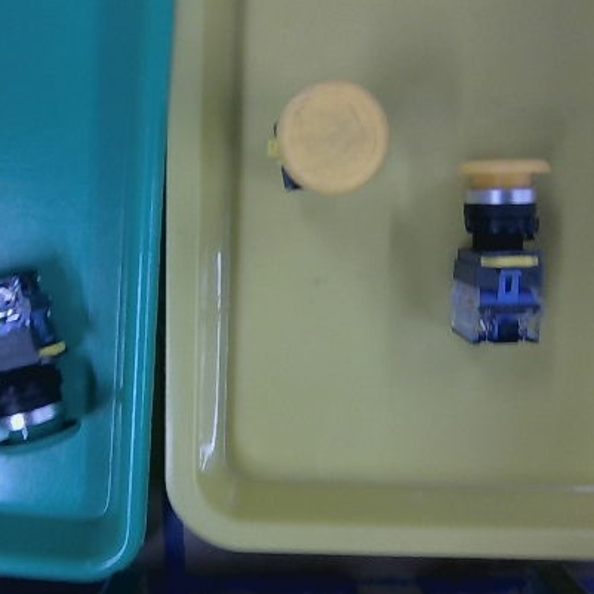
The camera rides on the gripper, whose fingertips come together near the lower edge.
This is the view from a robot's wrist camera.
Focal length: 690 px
I need to line up with the yellow tray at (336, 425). How far sideways? right by 14 mm
how far ahead of the gripper tips is the yellow tray along its axis 172 mm
